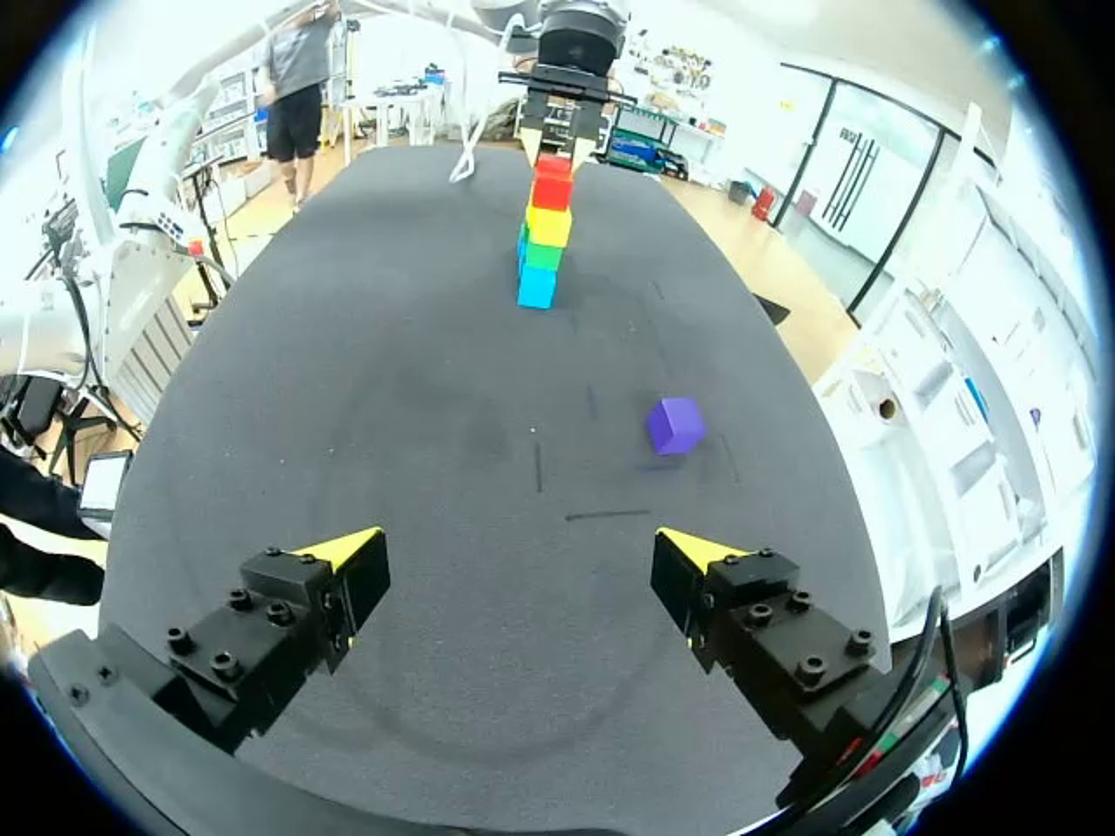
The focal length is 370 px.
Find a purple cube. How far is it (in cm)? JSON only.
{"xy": [675, 422], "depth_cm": 24.2}
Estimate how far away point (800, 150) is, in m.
2.596
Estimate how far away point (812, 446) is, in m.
0.285
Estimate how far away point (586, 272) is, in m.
0.385
